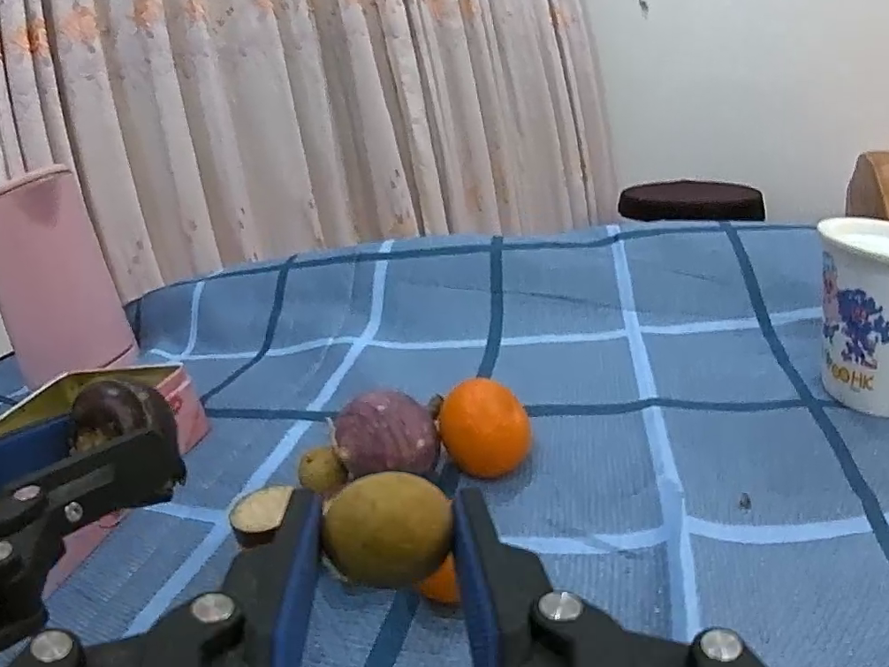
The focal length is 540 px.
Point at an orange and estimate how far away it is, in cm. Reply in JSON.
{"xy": [483, 425], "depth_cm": 24.0}
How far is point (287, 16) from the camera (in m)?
1.213
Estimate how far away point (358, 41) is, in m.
1.304
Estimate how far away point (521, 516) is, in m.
0.224
